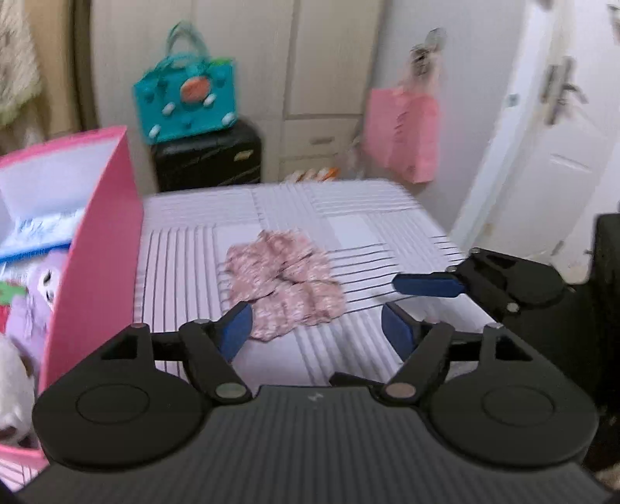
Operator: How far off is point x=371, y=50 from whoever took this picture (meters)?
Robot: I'd estimate 0.977 m.
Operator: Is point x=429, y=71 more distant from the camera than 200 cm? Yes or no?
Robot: no
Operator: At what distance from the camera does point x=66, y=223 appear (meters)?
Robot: It's roughly 0.219 m from the lens.
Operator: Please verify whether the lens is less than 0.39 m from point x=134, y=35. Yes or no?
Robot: no
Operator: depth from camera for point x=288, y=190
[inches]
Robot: 15.0 in or so.
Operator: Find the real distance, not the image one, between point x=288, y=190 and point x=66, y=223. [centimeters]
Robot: Around 28.0 cm, point to point.
